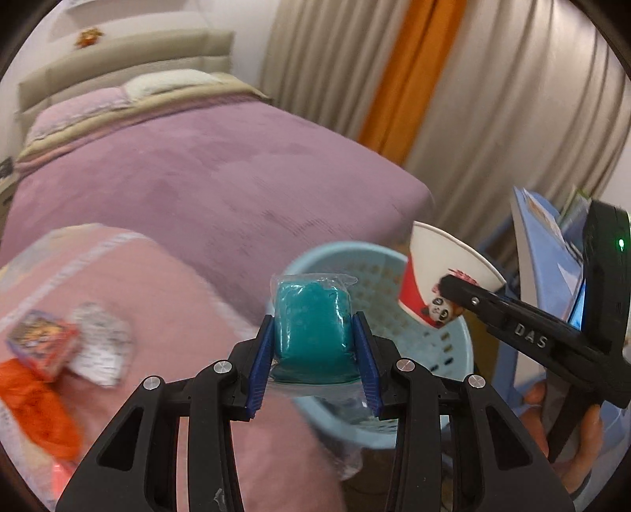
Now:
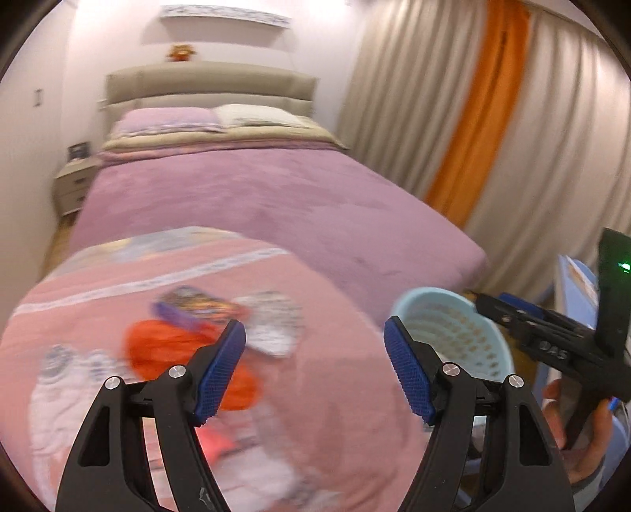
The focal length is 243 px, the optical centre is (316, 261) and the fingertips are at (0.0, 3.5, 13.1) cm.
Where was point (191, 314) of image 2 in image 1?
[23, 349]
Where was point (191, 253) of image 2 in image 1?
[47, 264]
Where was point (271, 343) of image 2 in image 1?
[100, 368]
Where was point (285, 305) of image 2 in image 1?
[103, 317]
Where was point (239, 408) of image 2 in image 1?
[67, 457]
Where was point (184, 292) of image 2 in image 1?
[30, 319]
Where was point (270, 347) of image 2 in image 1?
[99, 374]
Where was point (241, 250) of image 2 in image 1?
[87, 246]
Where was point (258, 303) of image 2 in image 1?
[82, 320]
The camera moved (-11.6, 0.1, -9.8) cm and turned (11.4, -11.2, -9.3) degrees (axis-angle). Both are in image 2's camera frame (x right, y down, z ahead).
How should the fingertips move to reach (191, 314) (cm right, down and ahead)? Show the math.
In image 1: (23, 349)
Lens distortion: too large to triangulate
Estimated depth ≈ 20.2 cm
Right of the camera ≈ -11.7 cm
Down from the camera ≈ 5.0 cm
From the fingertips = (right, down, depth) − fingertips = (-11.7, 5.0, 20.2) − (0.0, 3.5, 13.1) = (-11.7, 1.5, 7.1) cm
Would the fingertips close on that exact spot? no
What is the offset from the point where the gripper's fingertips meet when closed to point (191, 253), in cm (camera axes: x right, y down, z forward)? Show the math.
In image 1: (47, 264)
Lens distortion: too large to triangulate
Estimated depth ≈ 31.1 cm
Right of the camera ≈ -17.6 cm
Down from the camera ≈ -1.2 cm
From the fingertips = (right, down, depth) − fingertips = (-17.6, -1.2, 31.1) − (0.0, 3.5, 13.1) = (-17.6, -4.7, 18.0) cm
Would the fingertips close on that exact spot? no
